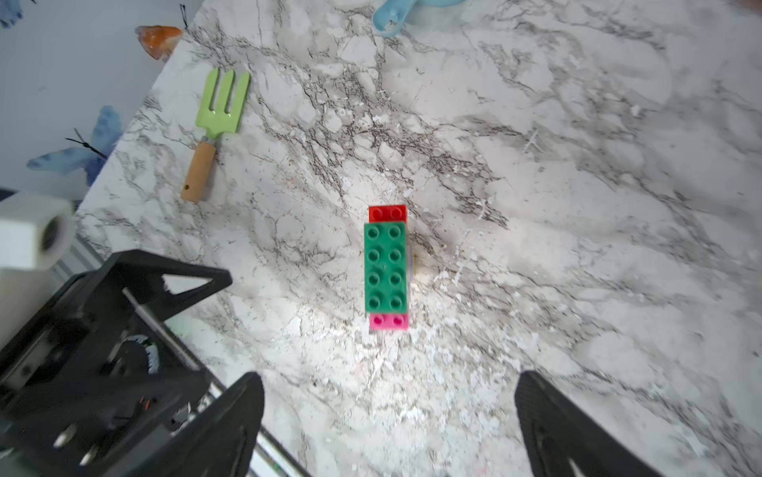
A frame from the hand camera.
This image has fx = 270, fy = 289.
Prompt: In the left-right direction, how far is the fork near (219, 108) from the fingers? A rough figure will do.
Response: 0.24 meters left, more or less.

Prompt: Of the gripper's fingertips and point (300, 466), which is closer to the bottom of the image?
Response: Point (300, 466) is closer to the bottom edge than the gripper's fingertips.

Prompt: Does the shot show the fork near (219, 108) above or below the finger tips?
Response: In the shot, the fork near (219, 108) is above the finger tips.

